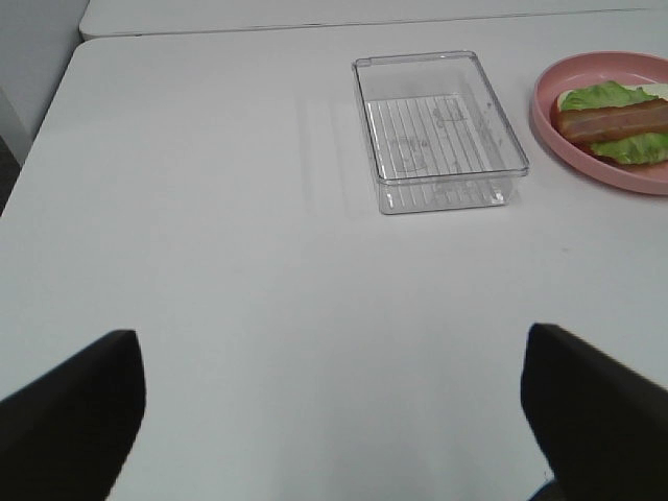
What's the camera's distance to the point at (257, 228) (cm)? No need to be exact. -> 47
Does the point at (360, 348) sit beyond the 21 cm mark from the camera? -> yes
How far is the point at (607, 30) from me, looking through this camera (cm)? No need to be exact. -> 68
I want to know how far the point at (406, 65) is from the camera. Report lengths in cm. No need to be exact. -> 56
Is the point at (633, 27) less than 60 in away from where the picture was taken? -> yes
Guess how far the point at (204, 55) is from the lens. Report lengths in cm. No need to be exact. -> 65
